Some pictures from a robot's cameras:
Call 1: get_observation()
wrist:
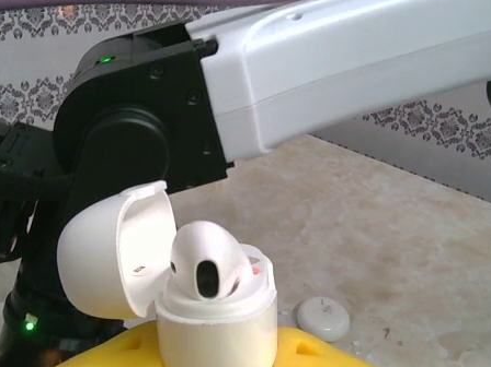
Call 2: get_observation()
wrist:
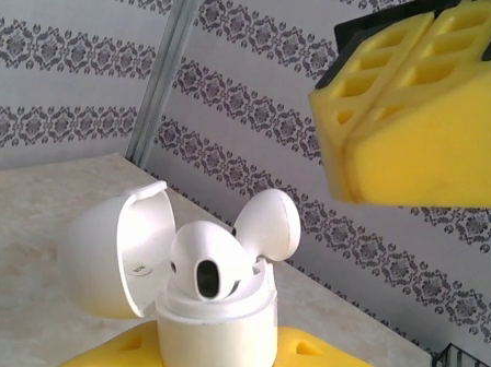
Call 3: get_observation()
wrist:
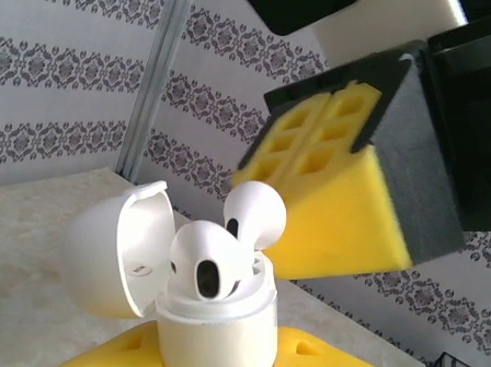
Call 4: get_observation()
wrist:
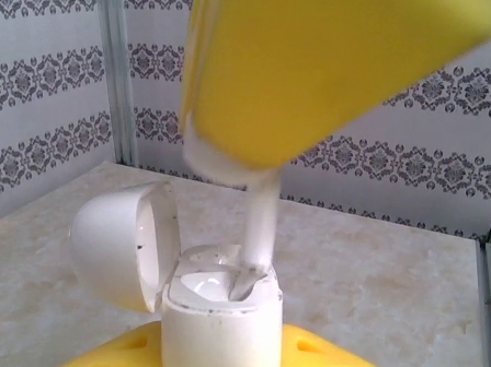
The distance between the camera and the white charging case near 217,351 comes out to 6.9 centimeters.
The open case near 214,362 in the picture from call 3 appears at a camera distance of 6.6 centimeters.
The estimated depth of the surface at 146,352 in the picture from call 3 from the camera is 7.5 centimeters.
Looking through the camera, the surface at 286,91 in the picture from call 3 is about 17.5 centimeters away.
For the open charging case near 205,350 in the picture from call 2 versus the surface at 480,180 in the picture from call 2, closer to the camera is the open charging case near 205,350 in the picture from call 2.
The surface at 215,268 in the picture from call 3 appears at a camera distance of 6.8 centimeters.
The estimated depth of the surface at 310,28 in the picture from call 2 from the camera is 77.9 centimeters.
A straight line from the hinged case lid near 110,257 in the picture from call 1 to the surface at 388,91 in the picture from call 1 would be 15.8 centimeters long.
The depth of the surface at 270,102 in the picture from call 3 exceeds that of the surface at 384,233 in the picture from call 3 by 7.6 centimeters.
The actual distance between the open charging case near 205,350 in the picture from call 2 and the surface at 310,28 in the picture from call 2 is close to 78.3 centimeters.
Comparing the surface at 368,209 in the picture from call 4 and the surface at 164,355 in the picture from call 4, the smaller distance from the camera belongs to the surface at 164,355 in the picture from call 4.
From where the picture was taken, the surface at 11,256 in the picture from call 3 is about 54.1 centimeters away.
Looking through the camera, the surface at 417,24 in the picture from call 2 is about 12.6 centimeters away.
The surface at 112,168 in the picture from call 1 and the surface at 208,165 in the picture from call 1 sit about 4.1 centimeters from each other.
